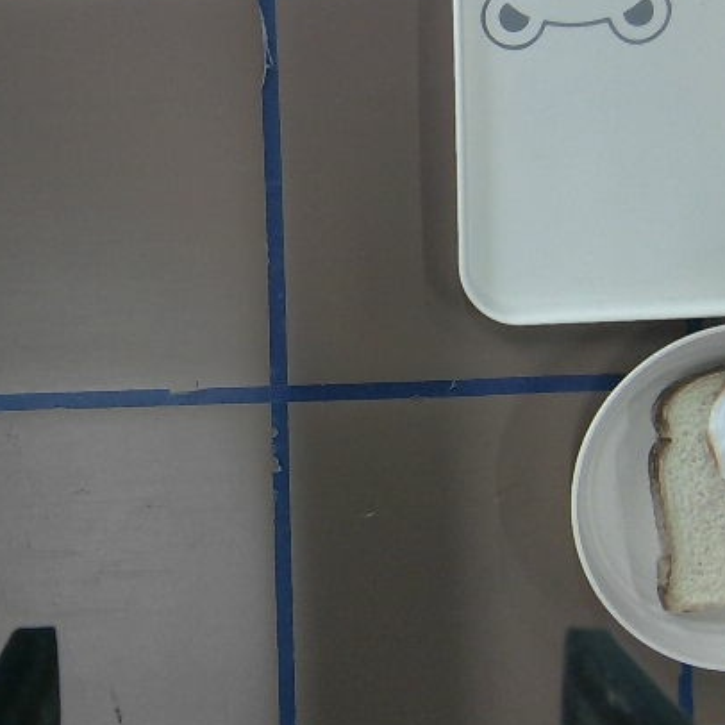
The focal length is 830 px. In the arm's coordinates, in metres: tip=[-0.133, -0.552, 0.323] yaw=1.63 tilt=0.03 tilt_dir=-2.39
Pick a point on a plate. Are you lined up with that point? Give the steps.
Plate: pixel (611, 509)
Going straight down, the gripper lands at: (272, 402)
Gap right in the image ~ 0.198 m
Gap up in the image ~ -0.063 m
Image right, in the arm's axes = (cos(yaw), sin(yaw)) = (cos(1.63), sin(1.63)) = (-0.059, 0.998)
Image up, in the arm's axes = (-sin(yaw), cos(yaw)) = (-0.998, -0.059)
Move = gap right * image right + gap up * image up = 0.198 * (-0.059, 0.998) + (-0.063) * (-0.998, -0.059) = (0.051, 0.201) m
Goal = tip + move = (-0.133, -0.552) + (0.051, 0.201) = (-0.082, -0.351) m
Distance to move = sqrt(0.051**2 + 0.201**2) = 0.207 m
Lined up (within 0.02 m)? 0.207 >= 0.02, so no
